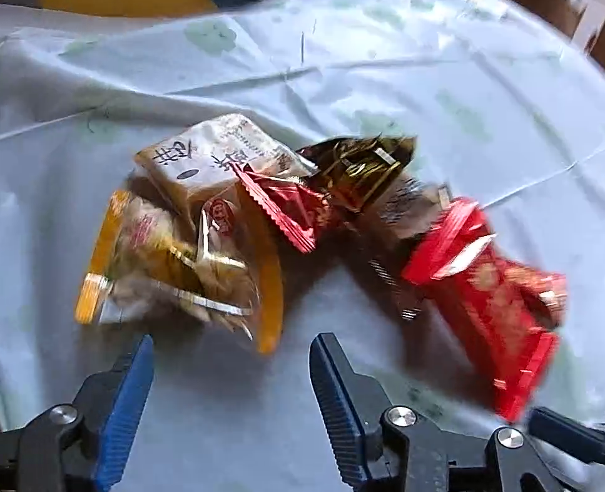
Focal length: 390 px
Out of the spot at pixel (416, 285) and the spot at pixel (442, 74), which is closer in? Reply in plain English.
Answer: The nearer one is the spot at pixel (416, 285).
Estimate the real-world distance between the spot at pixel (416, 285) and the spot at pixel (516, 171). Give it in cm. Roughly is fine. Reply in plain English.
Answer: That's roughly 18 cm.
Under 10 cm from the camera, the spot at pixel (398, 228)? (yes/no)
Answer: no
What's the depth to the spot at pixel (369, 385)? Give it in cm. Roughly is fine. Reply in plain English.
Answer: Looks like 9 cm.
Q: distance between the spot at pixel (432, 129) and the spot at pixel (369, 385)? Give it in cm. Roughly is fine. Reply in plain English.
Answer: approx 25 cm
